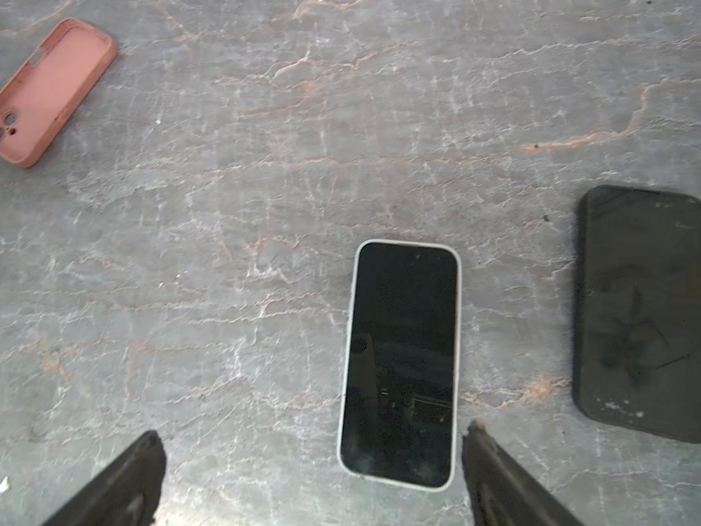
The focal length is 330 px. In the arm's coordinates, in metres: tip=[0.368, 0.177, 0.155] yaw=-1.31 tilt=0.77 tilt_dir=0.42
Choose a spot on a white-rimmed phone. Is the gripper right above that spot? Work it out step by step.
White-rimmed phone: at (396, 441)
Where the gripper would land: (337, 401)
Error right in the picture: about 0.039 m
Error up in the picture: about -0.022 m
Picture right, in the arm's axes = (cos(yaw), sin(yaw)) = (cos(-1.31), sin(-1.31)) = (0.258, -0.966)
Picture up, in the arm's axes = (-sin(yaw), cos(yaw)) = (0.966, 0.258)
Move = error right * picture right + error up * picture up = 0.039 * (0.258, -0.966) + (-0.022) * (0.966, 0.258) = (-0.011, -0.043) m
New position = tip + move = (0.368, 0.177) + (-0.011, -0.043) = (0.357, 0.134) m
Length of the move = sqrt((-0.011)^2 + (-0.043)^2) = 0.044 m
Lined up (within 0.02 m)? 0.044 >= 0.02, so no
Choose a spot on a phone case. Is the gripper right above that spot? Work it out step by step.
Phone case: at (18, 125)
Where the gripper would land: (337, 401)
Error right in the picture: about -0.307 m
Error up in the picture: about 0.237 m
Picture right, in the arm's axes = (cos(yaw), sin(yaw)) = (cos(-1.31), sin(-1.31)) = (0.258, -0.966)
Picture up, in the arm's axes = (-sin(yaw), cos(yaw)) = (0.966, 0.258)
Move = error right * picture right + error up * picture up = -0.307 * (0.258, -0.966) + 0.237 * (0.966, 0.258) = (0.150, 0.358) m
New position = tip + move = (0.368, 0.177) + (0.150, 0.358) = (0.518, 0.535) m
Length of the move = sqrt(0.150^2 + 0.358^2) = 0.388 m
Lined up (within 0.02 m)? 0.388 >= 0.02, so no
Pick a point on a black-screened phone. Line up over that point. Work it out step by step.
Black-screened phone: at (645, 366)
Where the gripper would land: (337, 401)
Error right in the picture: about 0.194 m
Error up in the picture: about 0.021 m
Picture right, in the arm's axes = (cos(yaw), sin(yaw)) = (cos(-1.31), sin(-1.31)) = (0.258, -0.966)
Picture up, in the arm's axes = (-sin(yaw), cos(yaw)) = (0.966, 0.258)
Move = error right * picture right + error up * picture up = 0.194 * (0.258, -0.966) + 0.021 * (0.966, 0.258) = (0.070, -0.182) m
New position = tip + move = (0.368, 0.177) + (0.070, -0.182) = (0.438, -0.005) m
Length of the move = sqrt(0.070^2 + (-0.182)^2) = 0.195 m
Lined up before the move (within 0.02 m)? 0.195 >= 0.02, so no
